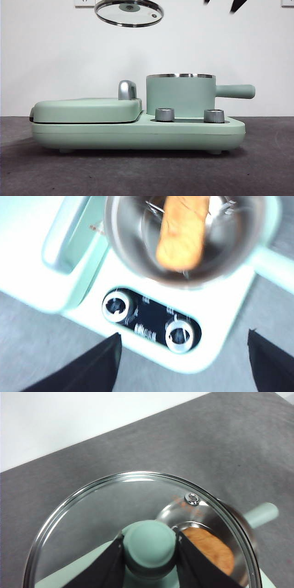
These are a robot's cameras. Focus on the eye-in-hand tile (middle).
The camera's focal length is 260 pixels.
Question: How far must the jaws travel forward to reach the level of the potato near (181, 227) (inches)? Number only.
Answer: 5.8

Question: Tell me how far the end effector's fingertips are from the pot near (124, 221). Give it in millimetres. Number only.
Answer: 178

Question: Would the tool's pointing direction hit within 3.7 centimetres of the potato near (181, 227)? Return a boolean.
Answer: True

